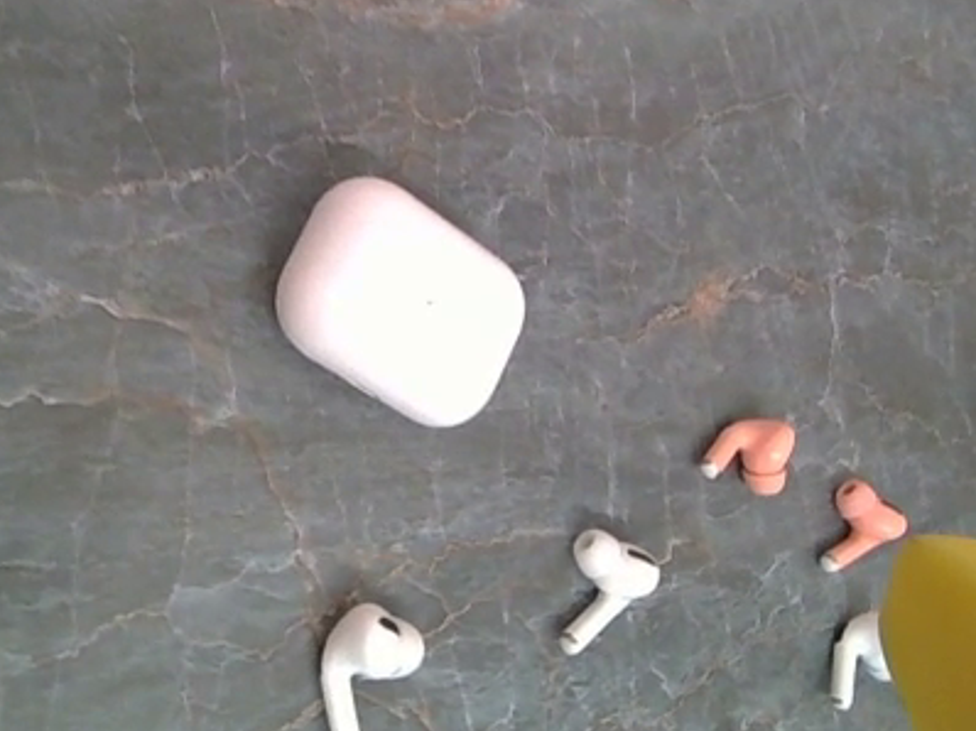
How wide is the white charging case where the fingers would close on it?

About 0.057 m.

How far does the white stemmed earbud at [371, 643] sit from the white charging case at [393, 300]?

I'd say 0.074 m.

